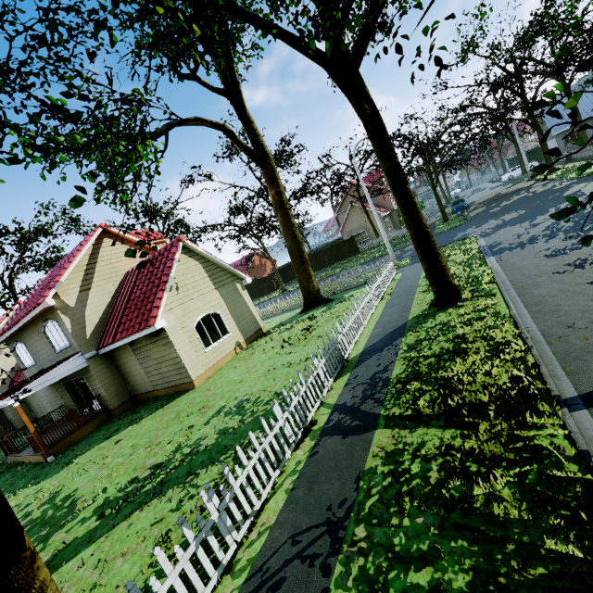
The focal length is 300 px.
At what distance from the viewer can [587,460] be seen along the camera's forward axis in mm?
3562

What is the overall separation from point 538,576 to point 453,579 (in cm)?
76

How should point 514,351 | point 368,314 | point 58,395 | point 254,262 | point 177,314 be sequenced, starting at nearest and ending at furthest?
point 514,351 → point 368,314 → point 177,314 → point 58,395 → point 254,262

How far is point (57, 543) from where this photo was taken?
6.50 metres

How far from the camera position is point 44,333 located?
606 inches

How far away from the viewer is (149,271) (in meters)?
14.8

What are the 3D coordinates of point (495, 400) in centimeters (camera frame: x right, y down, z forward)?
(335, 176, 500)

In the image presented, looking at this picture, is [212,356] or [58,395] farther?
[58,395]

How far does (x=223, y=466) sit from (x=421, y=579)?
114 inches

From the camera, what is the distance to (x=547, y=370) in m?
5.30

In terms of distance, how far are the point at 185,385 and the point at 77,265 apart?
8.68m

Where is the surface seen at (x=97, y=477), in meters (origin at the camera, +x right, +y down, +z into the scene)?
(-5.91, 5.39, 8.82)

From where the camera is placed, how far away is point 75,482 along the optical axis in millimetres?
9219

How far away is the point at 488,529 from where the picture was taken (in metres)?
3.32

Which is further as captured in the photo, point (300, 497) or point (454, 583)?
point (300, 497)

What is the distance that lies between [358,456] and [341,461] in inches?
12.3

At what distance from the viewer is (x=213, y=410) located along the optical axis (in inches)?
384

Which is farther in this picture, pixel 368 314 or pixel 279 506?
pixel 368 314

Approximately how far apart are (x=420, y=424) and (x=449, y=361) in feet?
6.87

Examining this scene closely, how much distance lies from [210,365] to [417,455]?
440 inches

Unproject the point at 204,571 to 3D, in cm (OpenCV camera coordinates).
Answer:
(-134, 398, 430)

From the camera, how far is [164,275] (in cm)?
1346

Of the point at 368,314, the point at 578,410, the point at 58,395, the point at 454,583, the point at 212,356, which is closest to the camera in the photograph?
the point at 454,583
